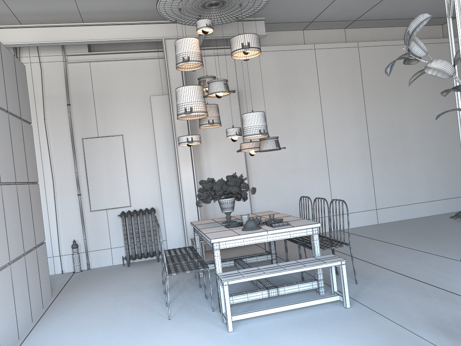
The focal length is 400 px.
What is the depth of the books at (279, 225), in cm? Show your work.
Opposite edges: (266, 225), (289, 222)
True span ≈ 26.6 cm
Span in the image = sqrt((289 - 266)^2 + (225 - 222)^2) = 23 px
Distance from the camera = focal length * true span / span in the image = 400 * 26.6 / 23 = 462.6 cm
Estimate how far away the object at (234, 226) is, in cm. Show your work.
Opposite edges: (224, 226), (242, 225)
True span ≈ 22.2 cm
Span in the image = sqrt((242 - 224)^2 + (226 - 225)^2) = 18 px
Distance from the camera = focal length * true span / span in the image = 400 * 22.2 / 18 = 493.3 cm
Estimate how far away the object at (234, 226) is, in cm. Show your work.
Opposite edges: (224, 226), (242, 223)
True span ≈ 22.3 cm
Span in the image = sqrt((242 - 224)^2 + (226 - 223)^2) = 18 px
Distance from the camera = focal length * true span / span in the image = 400 * 22.3 / 18 = 495.6 cm
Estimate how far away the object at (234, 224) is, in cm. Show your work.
Opposite edges: (224, 225), (242, 224)
True span ≈ 21.8 cm
Span in the image = sqrt((242 - 224)^2 + (225 - 224)^2) = 18 px
Distance from the camera = focal length * true span / span in the image = 400 * 21.8 / 18 = 484.4 cm
